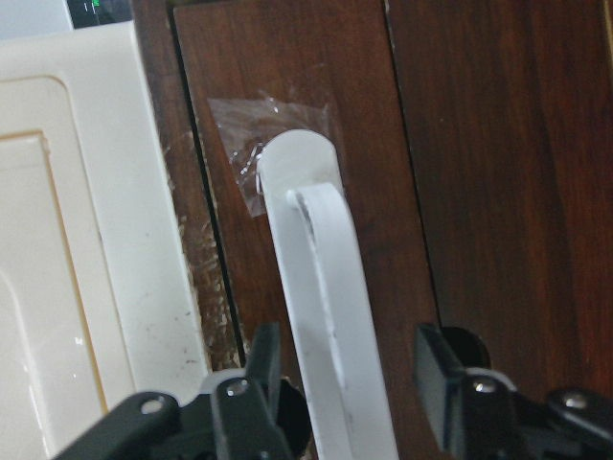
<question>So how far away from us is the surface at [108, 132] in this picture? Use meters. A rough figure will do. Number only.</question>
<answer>0.16</answer>
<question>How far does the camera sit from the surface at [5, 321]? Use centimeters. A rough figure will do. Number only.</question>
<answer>16</answer>
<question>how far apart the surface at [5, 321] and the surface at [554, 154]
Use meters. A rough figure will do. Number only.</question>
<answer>0.23</answer>
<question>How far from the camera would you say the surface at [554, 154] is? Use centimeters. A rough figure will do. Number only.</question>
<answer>19</answer>
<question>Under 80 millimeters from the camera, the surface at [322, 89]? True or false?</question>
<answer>false</answer>
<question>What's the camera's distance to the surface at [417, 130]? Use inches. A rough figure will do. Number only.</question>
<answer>7</answer>
